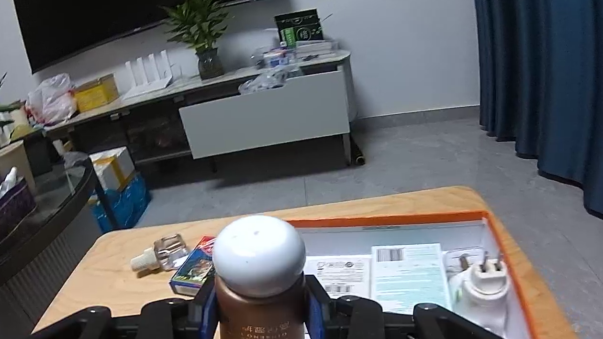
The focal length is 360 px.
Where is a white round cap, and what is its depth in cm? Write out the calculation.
Location: (259, 254)
Edges: (212, 256), (305, 256)
Size in the image = 305 - 212 = 93 px
Real size ~ 2.9 cm
Depth = focal length * real size / size in the image = 360 * 2.9 / 93 = 11.2 cm
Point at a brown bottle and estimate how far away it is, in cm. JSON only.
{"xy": [261, 335], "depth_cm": 11.0}
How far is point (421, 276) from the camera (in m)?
0.280
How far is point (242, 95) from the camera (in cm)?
121.8
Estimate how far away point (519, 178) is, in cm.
107.4
